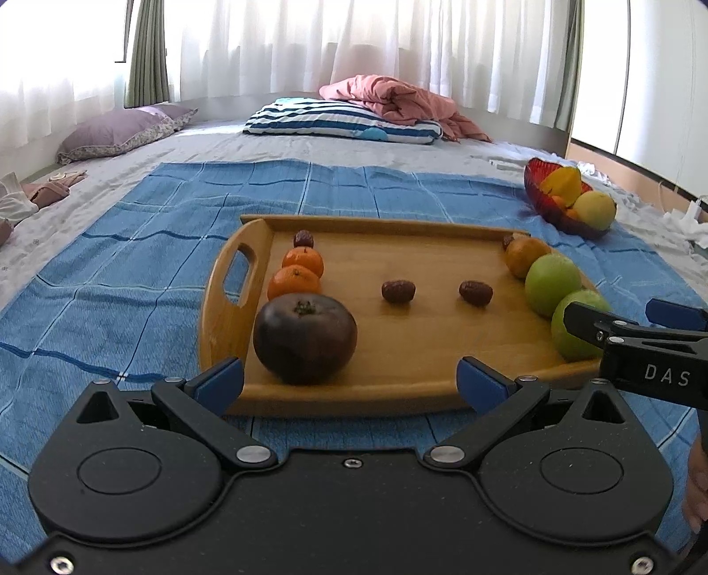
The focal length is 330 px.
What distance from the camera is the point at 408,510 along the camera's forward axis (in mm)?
45

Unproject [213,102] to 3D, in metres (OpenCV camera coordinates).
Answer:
(-0.703, -0.894, 1.400)

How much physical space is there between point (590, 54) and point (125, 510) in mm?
2039

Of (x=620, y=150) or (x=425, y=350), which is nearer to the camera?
(x=425, y=350)

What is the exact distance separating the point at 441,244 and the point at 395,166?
42.1 cm

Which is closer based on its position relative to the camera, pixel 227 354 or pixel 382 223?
pixel 227 354

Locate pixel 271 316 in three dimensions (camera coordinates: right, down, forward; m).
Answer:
(-0.046, 0.022, 0.186)

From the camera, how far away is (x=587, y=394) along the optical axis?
73mm

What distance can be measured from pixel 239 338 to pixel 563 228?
1.825 ft

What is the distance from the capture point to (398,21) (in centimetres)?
126.2

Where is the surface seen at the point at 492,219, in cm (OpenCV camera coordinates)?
(22.4, -9.5, 49.1)

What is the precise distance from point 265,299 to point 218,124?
1410mm

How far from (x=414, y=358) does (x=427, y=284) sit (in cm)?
9.9

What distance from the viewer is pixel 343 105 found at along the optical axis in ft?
3.575

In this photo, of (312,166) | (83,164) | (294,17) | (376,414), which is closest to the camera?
(376,414)

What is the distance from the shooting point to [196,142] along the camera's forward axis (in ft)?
3.130

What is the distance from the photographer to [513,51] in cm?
131.2

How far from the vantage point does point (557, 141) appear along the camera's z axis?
62.22 inches

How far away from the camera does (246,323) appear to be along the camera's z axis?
0.238m

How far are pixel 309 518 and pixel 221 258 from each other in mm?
240

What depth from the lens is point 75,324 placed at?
8.55 inches

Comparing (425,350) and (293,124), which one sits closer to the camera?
(425,350)

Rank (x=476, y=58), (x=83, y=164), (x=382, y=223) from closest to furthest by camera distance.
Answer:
(x=382, y=223) → (x=83, y=164) → (x=476, y=58)
